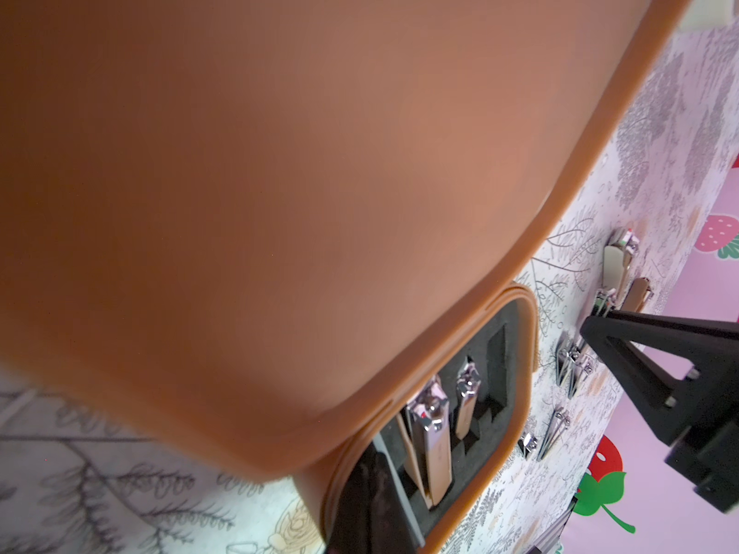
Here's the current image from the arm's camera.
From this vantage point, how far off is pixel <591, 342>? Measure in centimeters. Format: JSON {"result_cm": 21.1}
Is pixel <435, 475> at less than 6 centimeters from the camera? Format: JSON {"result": false}
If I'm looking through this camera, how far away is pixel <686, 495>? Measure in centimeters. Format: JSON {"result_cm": 48.0}
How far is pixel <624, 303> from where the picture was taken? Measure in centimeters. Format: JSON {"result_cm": 28.7}
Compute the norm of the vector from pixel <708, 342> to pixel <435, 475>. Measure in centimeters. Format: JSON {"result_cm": 17.2}
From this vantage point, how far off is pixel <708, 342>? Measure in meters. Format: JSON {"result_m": 0.166}
